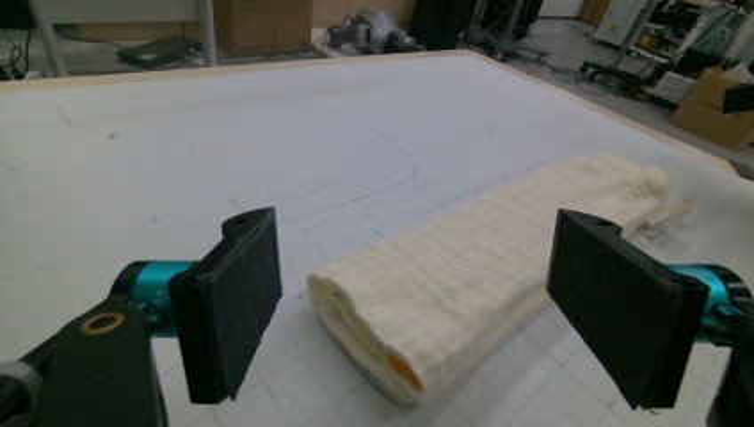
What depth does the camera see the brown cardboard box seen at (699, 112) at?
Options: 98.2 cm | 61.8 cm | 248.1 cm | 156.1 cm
248.1 cm

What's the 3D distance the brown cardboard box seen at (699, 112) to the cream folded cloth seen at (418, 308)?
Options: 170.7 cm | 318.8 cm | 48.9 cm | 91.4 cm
318.8 cm

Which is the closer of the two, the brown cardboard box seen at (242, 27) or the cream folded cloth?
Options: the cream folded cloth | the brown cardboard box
the cream folded cloth

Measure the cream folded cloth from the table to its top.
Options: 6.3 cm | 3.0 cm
3.0 cm

